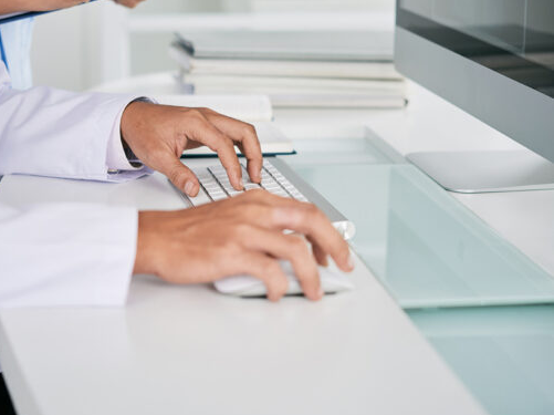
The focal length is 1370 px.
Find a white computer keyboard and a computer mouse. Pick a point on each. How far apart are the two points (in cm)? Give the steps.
White computer keyboard: pixel (225, 189), depth ≈ 123.6 cm
Computer mouse: pixel (293, 286), depth ≈ 104.4 cm
Difference across the image ≈ 8.8 cm
Depth difference = 123.6 − 104.4 = 19.2 cm
Distance = √(difference across the image² + depth difference²) = √(8.8² + 19.2²) = 21.1 cm
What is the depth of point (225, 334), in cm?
99.7
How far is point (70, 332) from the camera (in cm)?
99.7
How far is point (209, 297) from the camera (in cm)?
104.7
